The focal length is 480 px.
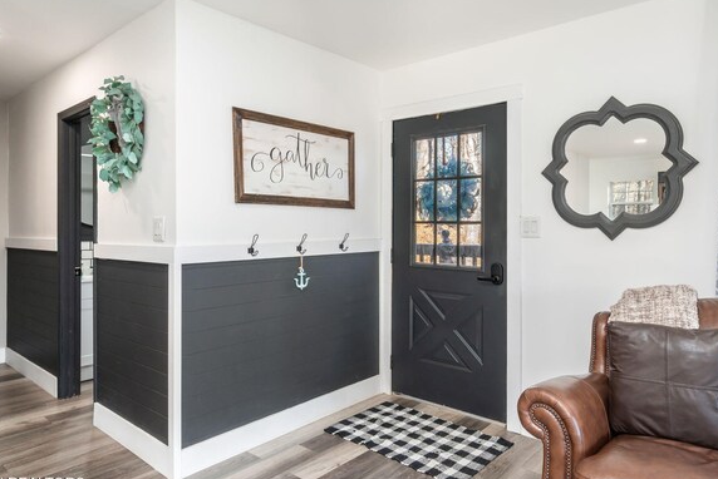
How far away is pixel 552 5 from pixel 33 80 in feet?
12.4

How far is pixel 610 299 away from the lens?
2.54 metres

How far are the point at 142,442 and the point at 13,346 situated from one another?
2532 millimetres

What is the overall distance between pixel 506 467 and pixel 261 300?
157 cm

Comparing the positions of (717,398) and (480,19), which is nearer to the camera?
(717,398)

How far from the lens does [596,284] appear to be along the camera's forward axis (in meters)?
2.59

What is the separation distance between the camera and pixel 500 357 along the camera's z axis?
2.96 m

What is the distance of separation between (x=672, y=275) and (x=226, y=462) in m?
2.47

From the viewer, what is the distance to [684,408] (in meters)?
1.67

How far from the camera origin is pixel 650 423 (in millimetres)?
1724

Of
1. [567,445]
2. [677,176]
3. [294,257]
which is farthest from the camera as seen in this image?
[294,257]

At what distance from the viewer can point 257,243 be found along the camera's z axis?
2738 mm

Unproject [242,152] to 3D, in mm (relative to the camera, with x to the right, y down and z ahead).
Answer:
(-632, -476, 2659)

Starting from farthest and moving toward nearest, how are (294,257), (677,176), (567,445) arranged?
(294,257) → (677,176) → (567,445)

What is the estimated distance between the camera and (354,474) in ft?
7.84

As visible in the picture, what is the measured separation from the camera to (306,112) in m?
3.03

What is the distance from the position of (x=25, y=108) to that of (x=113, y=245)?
2133 millimetres

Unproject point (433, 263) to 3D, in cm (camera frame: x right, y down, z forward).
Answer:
(51, 17, 328)

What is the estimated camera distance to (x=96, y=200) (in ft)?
10.0

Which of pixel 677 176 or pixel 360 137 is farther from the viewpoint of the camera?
pixel 360 137

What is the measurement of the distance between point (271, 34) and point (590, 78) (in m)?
1.82

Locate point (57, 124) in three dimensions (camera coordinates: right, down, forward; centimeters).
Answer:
(-216, -82, 352)

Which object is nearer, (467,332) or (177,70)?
(177,70)
